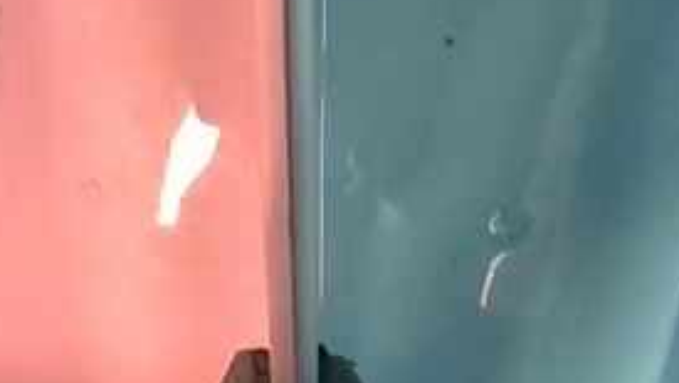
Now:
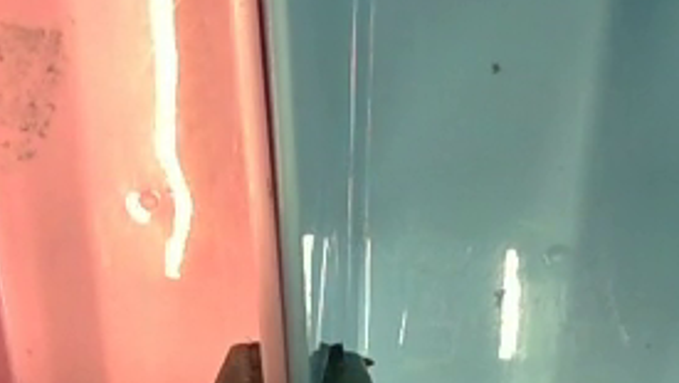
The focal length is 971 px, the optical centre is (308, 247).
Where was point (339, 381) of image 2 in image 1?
on the gripper
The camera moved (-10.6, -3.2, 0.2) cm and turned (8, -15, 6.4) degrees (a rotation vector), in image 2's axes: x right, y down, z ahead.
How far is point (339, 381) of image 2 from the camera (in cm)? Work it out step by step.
Same point in image 1: it moves with the camera, so can't triangulate
Depth by eye: about 12.7 cm
